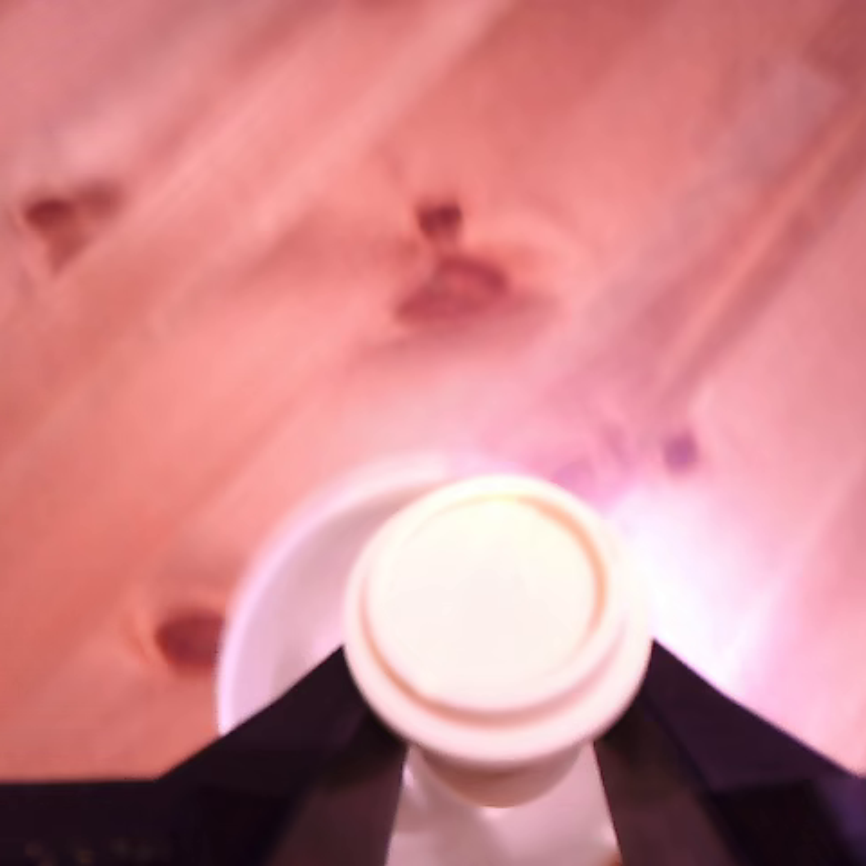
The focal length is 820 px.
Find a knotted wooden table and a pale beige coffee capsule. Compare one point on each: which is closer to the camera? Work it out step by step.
Knotted wooden table: pixel (204, 289), depth: about 25.7 cm
Pale beige coffee capsule: pixel (498, 616), depth: about 8.5 cm
Comparison: 8.5 < 25.7
Closer: pale beige coffee capsule
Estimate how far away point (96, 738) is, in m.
0.217
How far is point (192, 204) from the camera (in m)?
0.265
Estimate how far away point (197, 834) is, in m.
0.058
